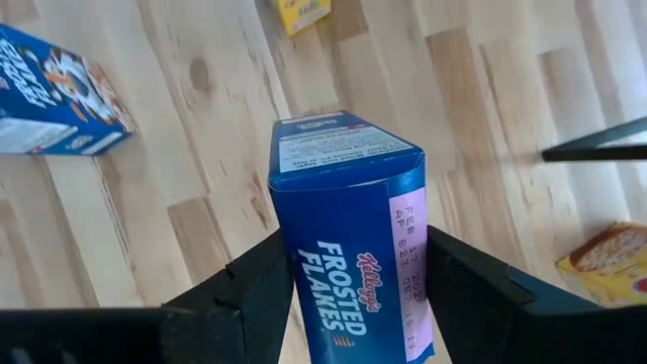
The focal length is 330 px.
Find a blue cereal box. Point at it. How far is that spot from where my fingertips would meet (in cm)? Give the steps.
Where the fingertips would meet: at (361, 238), depth ≈ 10.9 cm
Blue cereal box: at (348, 228), depth ≈ 8.3 cm
Forward = object depth − fingertip depth = 8.3 − 10.9 = -2.6 cm
Right of the fingertips ≈ -0.6 cm
Down from the fingertips ≈ -0.7 cm
Distance = √(forward² + right² + down²) = √((-2.6)² + (-0.6)² + (-0.7)²) = 2.8 cm
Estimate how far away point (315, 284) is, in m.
0.090
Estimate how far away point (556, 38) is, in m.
0.287
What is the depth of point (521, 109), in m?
0.291
